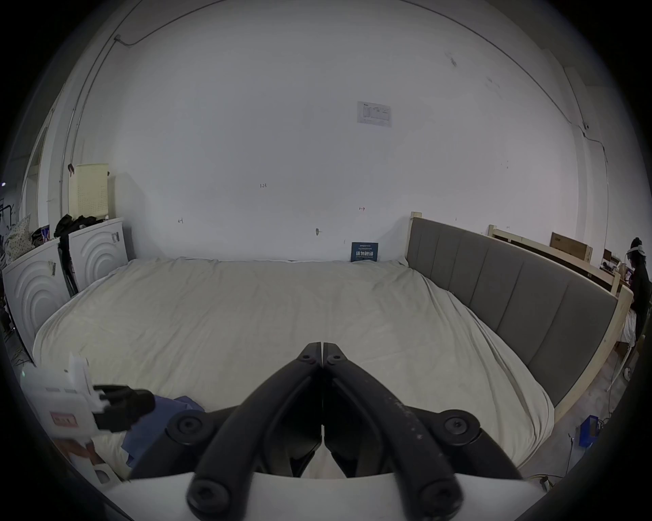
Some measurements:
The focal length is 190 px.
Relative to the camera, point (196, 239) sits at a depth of 1.145m.
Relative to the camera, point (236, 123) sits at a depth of 0.934m.
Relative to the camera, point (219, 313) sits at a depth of 0.582m.
